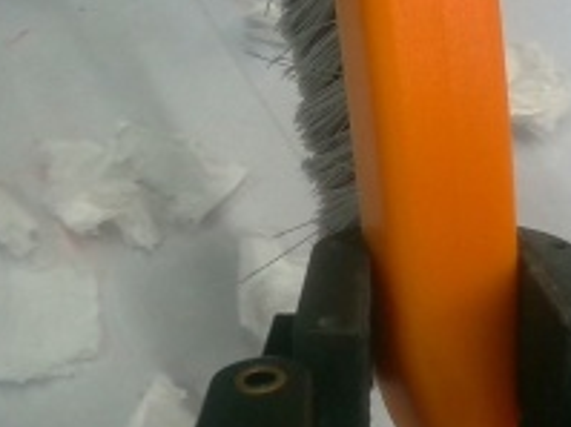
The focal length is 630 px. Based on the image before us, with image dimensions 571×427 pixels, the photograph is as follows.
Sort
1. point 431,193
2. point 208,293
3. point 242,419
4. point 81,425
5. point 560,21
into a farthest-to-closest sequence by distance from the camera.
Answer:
point 560,21 → point 208,293 → point 81,425 → point 431,193 → point 242,419

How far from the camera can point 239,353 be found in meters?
0.22

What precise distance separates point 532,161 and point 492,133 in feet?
0.64

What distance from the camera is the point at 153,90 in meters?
0.29

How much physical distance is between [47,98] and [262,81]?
0.295 feet

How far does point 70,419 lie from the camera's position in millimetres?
211

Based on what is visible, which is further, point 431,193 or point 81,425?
point 81,425

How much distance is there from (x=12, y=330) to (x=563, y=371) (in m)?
0.20

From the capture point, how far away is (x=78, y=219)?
24.6 centimetres

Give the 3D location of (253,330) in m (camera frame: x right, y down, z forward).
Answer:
(-0.010, 0.042, 0.224)

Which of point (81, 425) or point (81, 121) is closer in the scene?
point (81, 425)

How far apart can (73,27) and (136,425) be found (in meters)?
0.19

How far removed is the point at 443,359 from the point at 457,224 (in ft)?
0.07

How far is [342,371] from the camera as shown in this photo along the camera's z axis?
0.246 feet

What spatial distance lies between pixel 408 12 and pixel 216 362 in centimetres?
16.3

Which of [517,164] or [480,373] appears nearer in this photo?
[480,373]

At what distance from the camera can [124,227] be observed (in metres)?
0.25

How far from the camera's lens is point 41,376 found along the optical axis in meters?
0.22

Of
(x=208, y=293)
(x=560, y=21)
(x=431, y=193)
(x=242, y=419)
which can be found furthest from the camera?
(x=560, y=21)

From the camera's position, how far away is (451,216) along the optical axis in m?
0.09

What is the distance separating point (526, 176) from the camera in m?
0.26

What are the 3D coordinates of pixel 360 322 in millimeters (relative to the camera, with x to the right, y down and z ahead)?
(9, 14, 77)

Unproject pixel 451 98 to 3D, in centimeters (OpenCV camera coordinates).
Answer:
(2.3, -1.6, 8.5)
